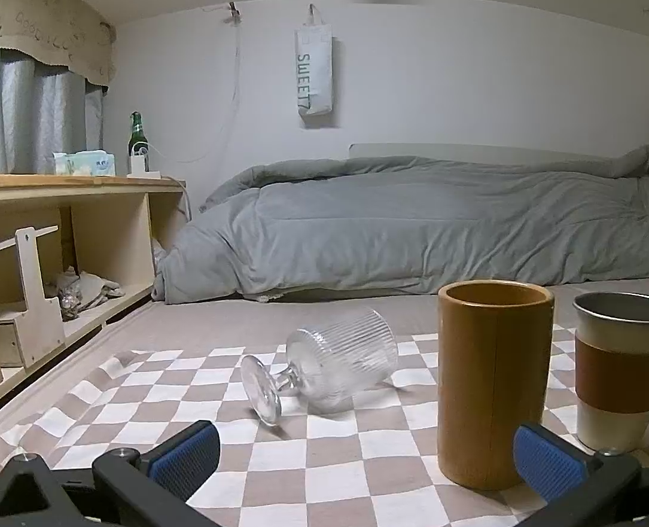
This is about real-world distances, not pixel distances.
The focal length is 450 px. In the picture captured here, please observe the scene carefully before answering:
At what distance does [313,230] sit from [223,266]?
238mm

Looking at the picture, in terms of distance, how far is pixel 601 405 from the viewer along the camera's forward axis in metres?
0.246

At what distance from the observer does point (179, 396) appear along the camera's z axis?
15.69 inches

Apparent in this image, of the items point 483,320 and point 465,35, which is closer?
point 483,320

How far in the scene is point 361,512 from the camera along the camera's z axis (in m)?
0.230

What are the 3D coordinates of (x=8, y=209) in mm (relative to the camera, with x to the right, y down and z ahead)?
(-599, -122, 687)

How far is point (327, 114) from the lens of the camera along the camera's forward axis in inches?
56.80

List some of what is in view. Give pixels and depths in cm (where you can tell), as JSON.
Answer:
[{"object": "grey duvet", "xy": [458, 225], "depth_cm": 113.3}, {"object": "checkered cloth", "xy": [343, 475], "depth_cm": 26.9}, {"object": "brown wooden cup", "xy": [494, 380], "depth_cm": 22.7}, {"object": "sleeved metal cup", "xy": [622, 370], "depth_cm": 23.2}, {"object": "clear ribbed stemmed glass cup", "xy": [335, 370]}, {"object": "wooden shelf", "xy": [39, 218]}]

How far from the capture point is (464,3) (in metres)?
1.367

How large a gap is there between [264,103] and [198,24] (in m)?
0.403

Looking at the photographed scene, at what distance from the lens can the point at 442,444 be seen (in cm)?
25.7

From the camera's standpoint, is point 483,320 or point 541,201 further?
point 541,201

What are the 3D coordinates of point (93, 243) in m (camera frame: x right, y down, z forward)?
(-0.650, -0.071, 1.137)

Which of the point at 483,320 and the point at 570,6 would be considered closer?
the point at 483,320

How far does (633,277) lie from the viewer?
1.078 meters

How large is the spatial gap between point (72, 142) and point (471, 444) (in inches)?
54.19

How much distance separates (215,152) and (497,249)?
952mm

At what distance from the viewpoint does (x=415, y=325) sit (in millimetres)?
845
